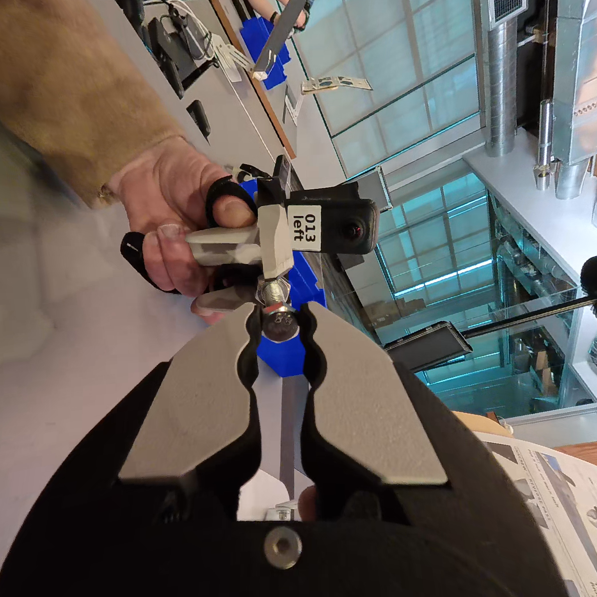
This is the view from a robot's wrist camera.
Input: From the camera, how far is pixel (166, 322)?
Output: The camera is separated from pixel (166, 322) by 357 mm.
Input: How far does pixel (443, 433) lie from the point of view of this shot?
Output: From the lens, pixel (443, 433) is about 73 mm away.
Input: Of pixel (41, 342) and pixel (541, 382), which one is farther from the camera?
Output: Looking at pixel (541, 382) and pixel (41, 342), the one further back is pixel (541, 382).
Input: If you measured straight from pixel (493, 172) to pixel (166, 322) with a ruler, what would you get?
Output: The segment joining pixel (493, 172) and pixel (166, 322) has a length of 5190 mm.
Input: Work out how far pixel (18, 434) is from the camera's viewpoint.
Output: The depth at pixel (18, 434) is 189 mm.
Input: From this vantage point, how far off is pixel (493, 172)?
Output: From where the picture was taken, pixel (493, 172) is about 4485 mm away.
